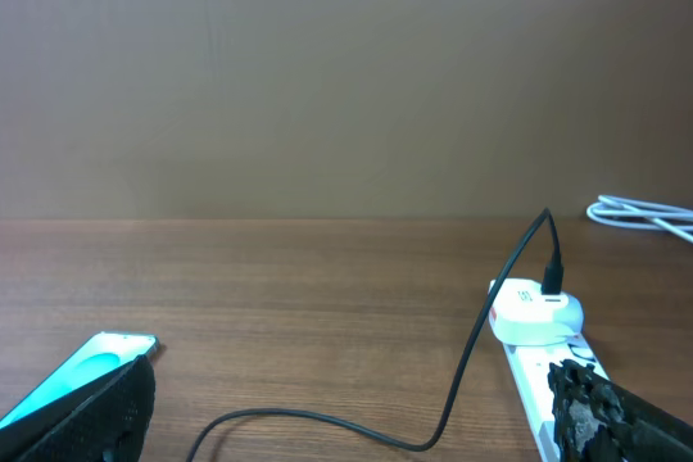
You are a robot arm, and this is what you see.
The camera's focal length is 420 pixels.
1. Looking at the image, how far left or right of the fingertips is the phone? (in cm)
22.3 cm to the left
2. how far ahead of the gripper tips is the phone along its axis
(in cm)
22.2 cm
